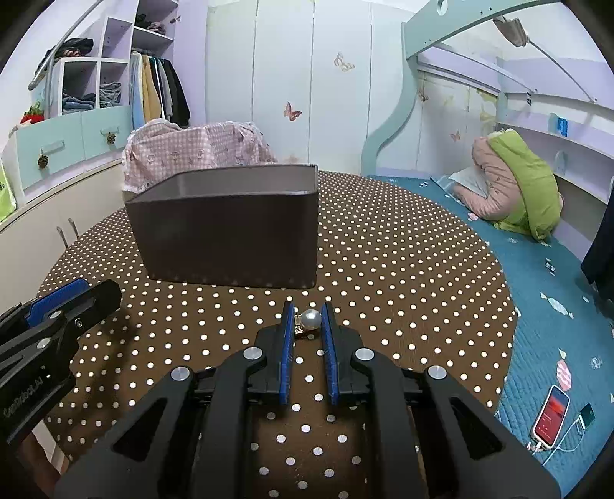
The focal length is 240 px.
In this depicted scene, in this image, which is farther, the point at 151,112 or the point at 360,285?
the point at 151,112

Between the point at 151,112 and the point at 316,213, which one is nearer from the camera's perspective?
the point at 316,213

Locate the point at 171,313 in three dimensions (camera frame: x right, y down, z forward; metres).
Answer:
(-0.091, 0.043, 0.137)

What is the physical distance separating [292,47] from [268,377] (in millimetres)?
1738

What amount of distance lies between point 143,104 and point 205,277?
4.349ft

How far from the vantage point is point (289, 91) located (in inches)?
51.47

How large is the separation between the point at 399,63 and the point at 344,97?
1.625ft

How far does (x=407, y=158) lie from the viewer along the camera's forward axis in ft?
4.887

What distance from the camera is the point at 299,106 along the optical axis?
136.2 cm

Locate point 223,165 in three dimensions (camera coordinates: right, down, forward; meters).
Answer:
(-0.381, -0.386, 0.993)

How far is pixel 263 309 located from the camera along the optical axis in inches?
5.70

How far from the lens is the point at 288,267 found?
152mm

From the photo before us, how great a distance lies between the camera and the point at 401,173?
1549 mm

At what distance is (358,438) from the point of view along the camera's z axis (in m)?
0.074

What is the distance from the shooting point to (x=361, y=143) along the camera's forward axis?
4.837 ft

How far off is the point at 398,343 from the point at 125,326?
0.175 metres

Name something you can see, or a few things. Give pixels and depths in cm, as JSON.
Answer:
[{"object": "table", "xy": [403, 269], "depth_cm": 18.2}, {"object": "brown box", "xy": [230, 227], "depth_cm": 13.7}, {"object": "pearl earring", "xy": [309, 321], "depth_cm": 11.9}]

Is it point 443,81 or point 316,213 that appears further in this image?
point 443,81
